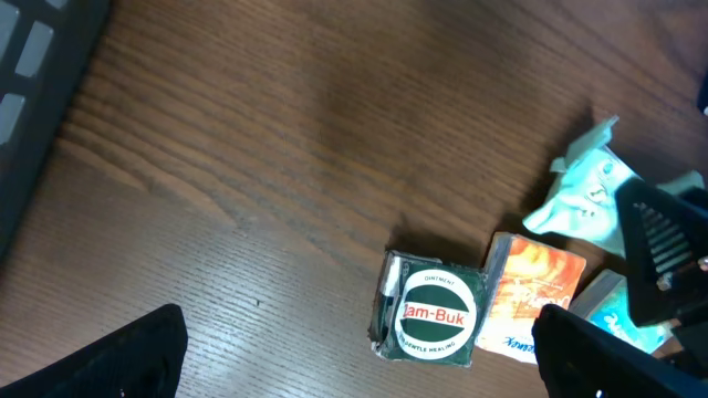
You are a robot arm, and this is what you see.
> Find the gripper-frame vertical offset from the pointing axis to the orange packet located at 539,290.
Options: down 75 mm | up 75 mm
down 75 mm
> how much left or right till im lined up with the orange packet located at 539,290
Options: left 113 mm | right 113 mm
right 113 mm
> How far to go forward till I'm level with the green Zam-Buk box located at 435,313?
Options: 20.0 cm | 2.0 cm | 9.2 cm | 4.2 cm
9.2 cm
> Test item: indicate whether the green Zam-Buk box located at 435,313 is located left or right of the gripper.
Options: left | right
right
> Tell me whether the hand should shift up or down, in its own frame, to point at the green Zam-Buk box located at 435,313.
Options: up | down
down
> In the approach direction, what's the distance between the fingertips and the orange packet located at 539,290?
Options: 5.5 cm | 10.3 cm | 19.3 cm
10.3 cm
